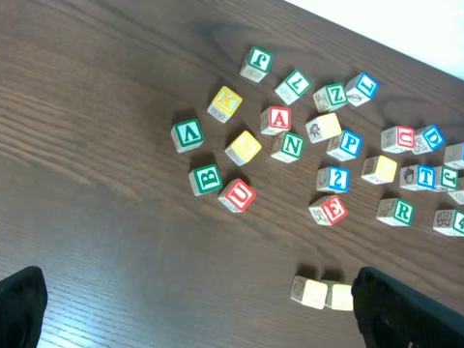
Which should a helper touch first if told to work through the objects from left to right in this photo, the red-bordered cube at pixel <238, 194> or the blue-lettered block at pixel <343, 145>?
the red-bordered cube
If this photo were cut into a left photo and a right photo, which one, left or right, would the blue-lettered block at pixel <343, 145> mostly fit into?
right
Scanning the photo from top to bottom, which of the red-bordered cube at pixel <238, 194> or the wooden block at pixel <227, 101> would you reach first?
the wooden block
